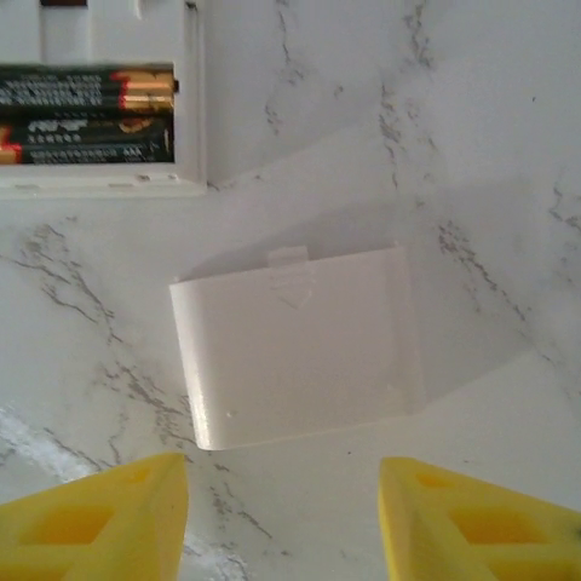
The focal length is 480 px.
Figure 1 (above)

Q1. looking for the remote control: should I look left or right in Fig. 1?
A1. Left

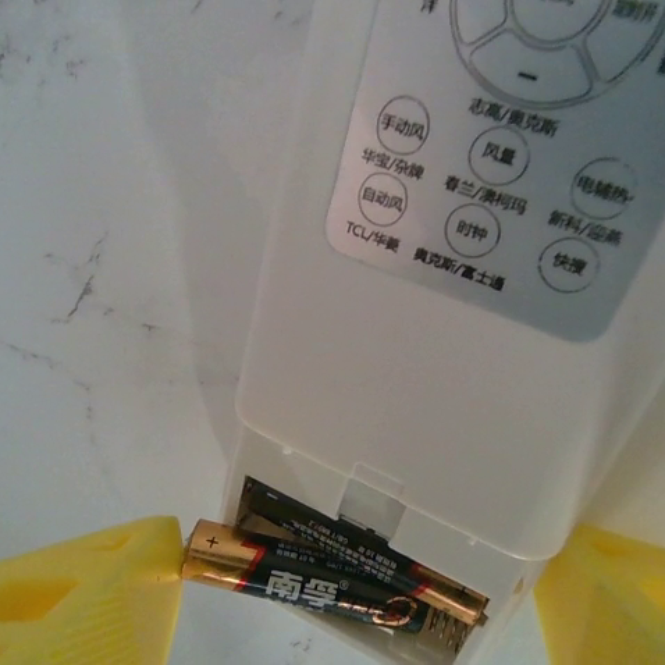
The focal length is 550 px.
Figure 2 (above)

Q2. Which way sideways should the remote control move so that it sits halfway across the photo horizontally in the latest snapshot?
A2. Left

